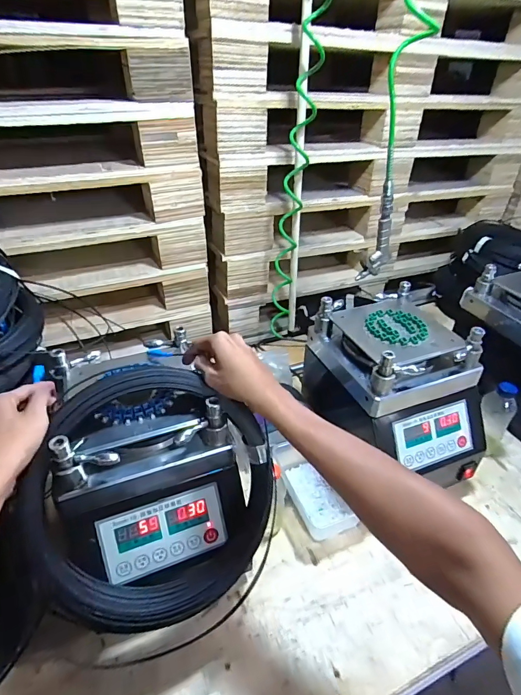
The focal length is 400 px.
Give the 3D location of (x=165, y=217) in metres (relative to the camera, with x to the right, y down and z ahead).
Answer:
(-0.228, -0.311, 0.944)

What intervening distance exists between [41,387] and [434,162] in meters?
1.41

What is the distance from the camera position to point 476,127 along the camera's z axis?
4.165 ft

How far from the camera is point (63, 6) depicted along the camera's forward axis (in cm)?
104.7

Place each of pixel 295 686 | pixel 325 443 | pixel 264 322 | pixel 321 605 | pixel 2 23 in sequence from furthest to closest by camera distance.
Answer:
pixel 264 322, pixel 2 23, pixel 321 605, pixel 295 686, pixel 325 443

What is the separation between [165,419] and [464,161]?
1.39 meters

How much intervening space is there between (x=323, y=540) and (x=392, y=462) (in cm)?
34.3

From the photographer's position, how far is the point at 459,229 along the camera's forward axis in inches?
52.40

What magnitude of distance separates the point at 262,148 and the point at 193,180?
18.6cm

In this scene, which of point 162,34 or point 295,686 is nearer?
point 295,686

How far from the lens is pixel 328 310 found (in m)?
0.71

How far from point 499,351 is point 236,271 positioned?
2.188 ft

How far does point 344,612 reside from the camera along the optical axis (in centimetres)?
57.6

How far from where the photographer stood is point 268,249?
1090 millimetres

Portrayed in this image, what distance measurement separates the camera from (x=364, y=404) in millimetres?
617

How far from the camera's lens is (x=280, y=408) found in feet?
1.44

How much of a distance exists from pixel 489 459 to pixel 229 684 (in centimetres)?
61.5

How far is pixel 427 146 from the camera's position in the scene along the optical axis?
1.13 m

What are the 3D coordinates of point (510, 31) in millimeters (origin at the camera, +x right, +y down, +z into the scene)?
(764, -968, 1202)

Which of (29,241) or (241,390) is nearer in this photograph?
(241,390)

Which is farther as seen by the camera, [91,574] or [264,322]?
[264,322]

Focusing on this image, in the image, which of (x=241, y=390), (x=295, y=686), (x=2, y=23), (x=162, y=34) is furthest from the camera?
(x=162, y=34)

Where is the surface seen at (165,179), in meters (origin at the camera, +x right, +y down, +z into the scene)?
(-0.218, -0.385, 0.904)
